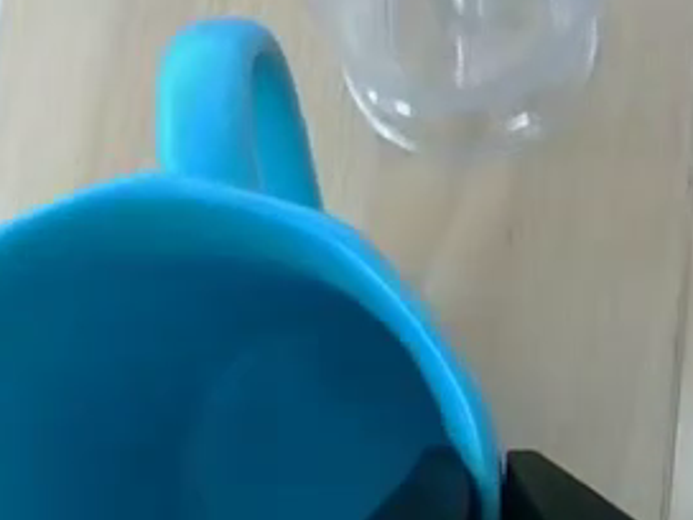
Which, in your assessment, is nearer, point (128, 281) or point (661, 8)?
point (128, 281)

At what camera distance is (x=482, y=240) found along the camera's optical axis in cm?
20.6

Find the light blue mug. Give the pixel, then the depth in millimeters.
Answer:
[159,447], 154 millimeters

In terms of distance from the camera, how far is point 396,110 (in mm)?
217

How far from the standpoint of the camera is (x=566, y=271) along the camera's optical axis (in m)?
0.20

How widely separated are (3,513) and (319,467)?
0.05 m

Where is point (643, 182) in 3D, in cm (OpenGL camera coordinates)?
(7.4, 1.9, -20.2)

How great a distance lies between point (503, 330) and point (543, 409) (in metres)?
0.02

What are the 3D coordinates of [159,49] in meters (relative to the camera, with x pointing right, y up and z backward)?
(-0.052, 0.058, -0.241)

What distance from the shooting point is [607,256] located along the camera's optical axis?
0.650 ft

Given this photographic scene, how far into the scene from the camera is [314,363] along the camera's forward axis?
0.16m

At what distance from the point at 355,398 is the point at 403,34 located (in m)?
0.10

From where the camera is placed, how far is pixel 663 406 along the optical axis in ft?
0.61

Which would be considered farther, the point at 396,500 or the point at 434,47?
the point at 434,47

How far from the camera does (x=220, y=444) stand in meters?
0.16

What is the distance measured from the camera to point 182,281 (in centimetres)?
13.8

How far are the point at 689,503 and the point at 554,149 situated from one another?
17.9cm

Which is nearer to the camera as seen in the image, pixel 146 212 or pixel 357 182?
pixel 146 212
